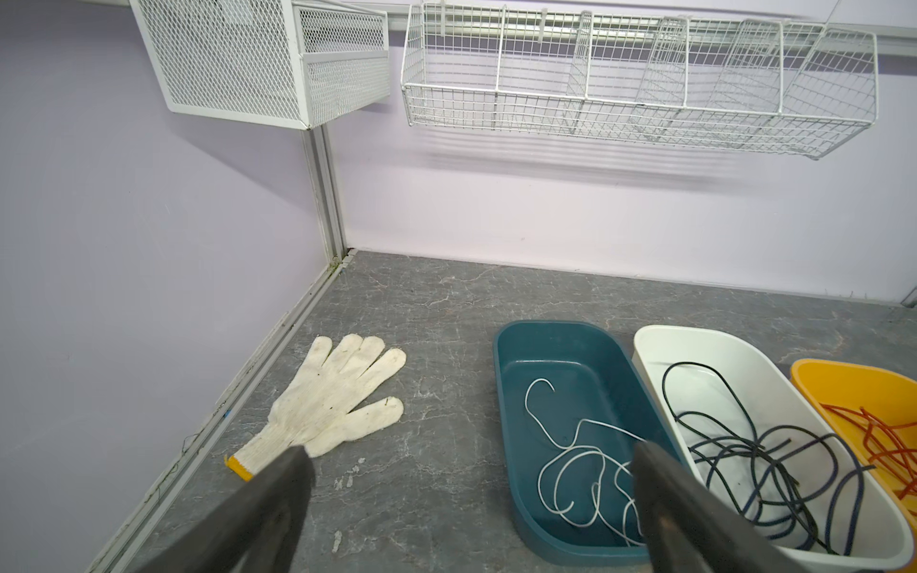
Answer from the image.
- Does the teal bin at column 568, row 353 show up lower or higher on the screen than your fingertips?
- higher
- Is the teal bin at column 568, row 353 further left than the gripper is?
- no
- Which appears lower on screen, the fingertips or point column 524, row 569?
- point column 524, row 569
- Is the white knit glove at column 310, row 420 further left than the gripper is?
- yes
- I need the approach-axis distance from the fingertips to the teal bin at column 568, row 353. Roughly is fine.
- 30 cm
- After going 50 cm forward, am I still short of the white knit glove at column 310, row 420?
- no
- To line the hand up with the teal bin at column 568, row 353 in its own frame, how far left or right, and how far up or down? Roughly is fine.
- 15 cm right and 20 cm down
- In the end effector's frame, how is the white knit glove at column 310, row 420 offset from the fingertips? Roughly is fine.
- 17 cm left, 21 cm down and 20 cm forward
